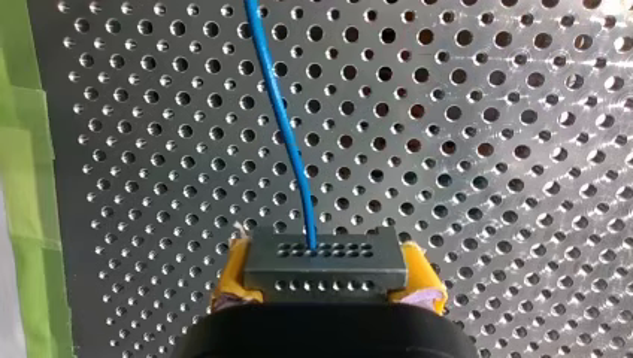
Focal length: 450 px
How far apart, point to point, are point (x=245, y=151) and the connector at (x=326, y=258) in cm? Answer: 17.1
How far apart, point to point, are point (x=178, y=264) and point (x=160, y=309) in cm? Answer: 4.3
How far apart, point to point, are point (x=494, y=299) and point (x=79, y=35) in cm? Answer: 30.7
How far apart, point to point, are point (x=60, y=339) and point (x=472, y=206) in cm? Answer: 32.7
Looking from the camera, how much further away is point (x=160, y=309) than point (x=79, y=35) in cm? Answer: 6.1
